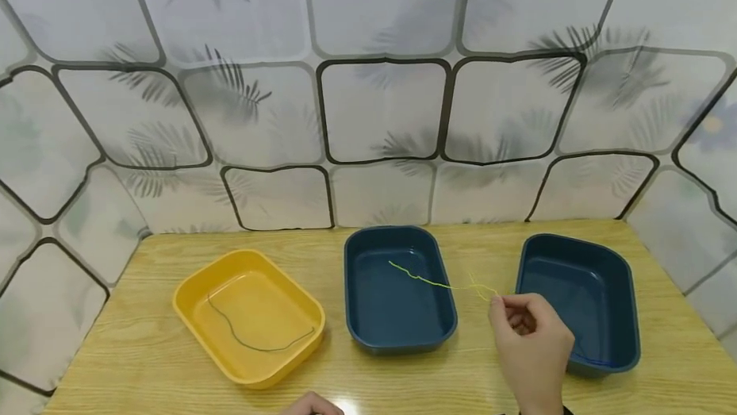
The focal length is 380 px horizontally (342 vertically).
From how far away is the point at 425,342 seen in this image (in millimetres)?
611

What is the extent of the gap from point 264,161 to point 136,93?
0.215 meters

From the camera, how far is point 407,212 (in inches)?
29.85

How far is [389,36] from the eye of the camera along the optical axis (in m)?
0.500

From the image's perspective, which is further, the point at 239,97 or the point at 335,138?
the point at 335,138

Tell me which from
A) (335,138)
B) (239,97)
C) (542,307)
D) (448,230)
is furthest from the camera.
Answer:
(448,230)

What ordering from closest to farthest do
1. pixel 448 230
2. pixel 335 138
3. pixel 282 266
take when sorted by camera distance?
1. pixel 335 138
2. pixel 282 266
3. pixel 448 230

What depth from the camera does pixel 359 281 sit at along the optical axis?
0.680m

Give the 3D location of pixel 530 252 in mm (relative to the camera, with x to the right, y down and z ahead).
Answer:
(288, 88, 691)

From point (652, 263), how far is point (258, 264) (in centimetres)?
71.5

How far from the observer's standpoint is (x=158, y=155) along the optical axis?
0.618 m

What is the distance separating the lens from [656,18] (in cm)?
51.1

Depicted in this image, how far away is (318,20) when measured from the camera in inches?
18.95

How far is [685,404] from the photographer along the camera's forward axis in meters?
0.539

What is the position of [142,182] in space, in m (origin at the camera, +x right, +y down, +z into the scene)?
(-0.404, -0.050, 0.669)

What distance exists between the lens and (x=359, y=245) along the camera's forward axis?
2.379ft

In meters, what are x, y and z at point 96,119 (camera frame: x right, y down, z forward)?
(-0.427, -0.153, 0.581)

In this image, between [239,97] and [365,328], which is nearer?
[239,97]

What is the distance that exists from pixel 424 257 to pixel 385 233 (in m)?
0.085

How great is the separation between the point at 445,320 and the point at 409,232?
17.6cm

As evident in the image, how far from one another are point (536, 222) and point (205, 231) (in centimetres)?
68.2

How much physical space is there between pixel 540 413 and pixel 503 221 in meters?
0.462

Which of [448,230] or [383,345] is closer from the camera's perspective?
[383,345]
